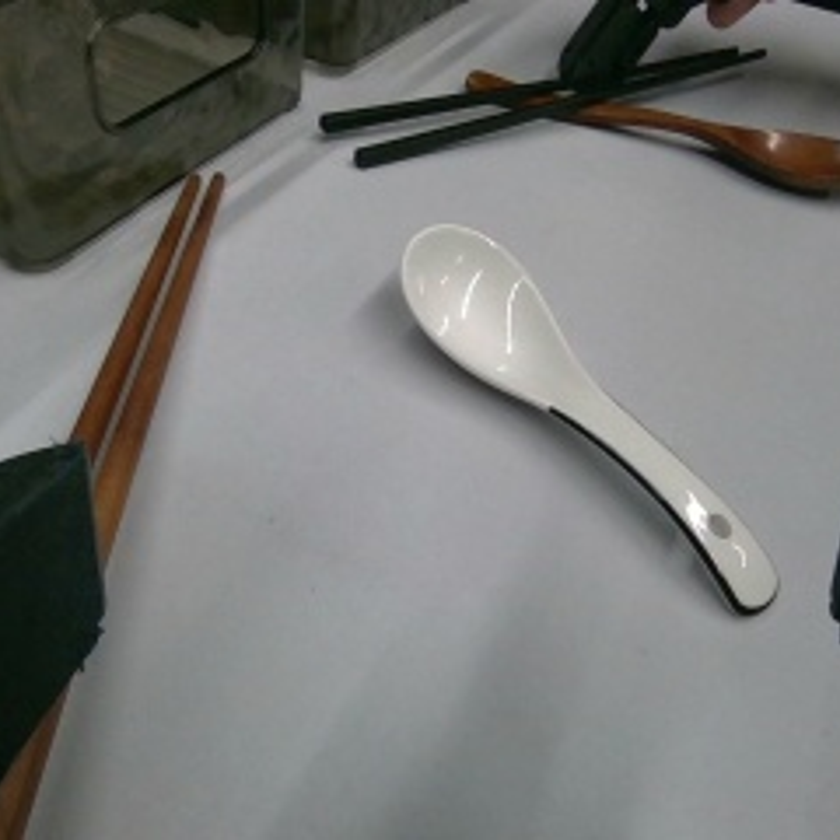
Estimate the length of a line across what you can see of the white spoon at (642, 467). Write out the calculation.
Real size ≈ 13.3 cm
Opposite edges: (414, 239), (771, 596)
Apparent size = sqrt((771 - 414)^2 + (596 - 239)^2) = 505 px
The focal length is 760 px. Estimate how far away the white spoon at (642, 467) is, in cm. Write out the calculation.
Distance from the camera = focal length * real size / apparent size = 760 * 13.3 / 505 = 20.0 cm
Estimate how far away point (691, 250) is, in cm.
27.9
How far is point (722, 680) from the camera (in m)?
0.17
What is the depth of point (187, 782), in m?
0.14
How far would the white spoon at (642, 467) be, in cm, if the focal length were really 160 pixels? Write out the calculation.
Distance from the camera = focal length * real size / apparent size = 160 * 13.3 / 505 = 4.2 cm
